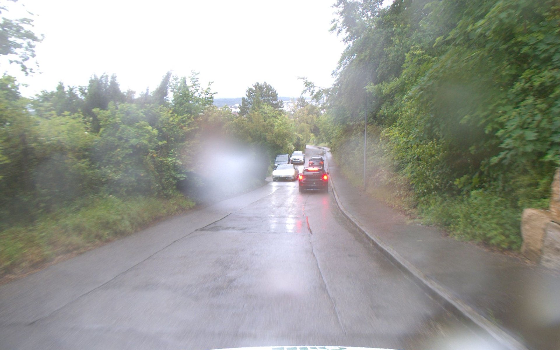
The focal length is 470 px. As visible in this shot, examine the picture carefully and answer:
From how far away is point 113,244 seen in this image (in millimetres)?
8741

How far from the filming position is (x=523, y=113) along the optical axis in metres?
8.02

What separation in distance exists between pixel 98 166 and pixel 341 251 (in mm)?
6785

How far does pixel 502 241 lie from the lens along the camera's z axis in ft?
25.5

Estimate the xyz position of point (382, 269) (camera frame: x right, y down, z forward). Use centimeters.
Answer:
(151, 142, 723)

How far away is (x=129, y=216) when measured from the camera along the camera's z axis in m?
10.3

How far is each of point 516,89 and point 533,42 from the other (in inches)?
31.4

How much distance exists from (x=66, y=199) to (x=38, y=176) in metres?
1.85

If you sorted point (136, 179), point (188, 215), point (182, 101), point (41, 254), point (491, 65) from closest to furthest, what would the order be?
point (41, 254) → point (491, 65) → point (136, 179) → point (188, 215) → point (182, 101)

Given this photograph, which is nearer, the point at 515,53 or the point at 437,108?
the point at 515,53

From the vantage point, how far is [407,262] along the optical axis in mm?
7268

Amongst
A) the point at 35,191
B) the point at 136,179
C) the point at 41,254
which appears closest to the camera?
the point at 41,254

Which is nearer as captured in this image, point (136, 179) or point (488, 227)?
point (488, 227)

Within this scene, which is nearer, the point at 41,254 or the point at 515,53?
the point at 41,254

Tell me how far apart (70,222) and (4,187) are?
1172mm

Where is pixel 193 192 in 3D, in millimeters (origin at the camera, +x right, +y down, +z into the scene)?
(-3266, 706, 16811)

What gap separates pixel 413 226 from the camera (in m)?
10.6

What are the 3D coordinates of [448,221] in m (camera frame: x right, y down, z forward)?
(3.66, 1.04, 10.51)

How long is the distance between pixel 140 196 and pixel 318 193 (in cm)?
1433

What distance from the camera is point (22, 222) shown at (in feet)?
28.2

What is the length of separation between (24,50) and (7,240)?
437cm

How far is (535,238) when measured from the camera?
22.3ft

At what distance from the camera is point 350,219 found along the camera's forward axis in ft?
45.6
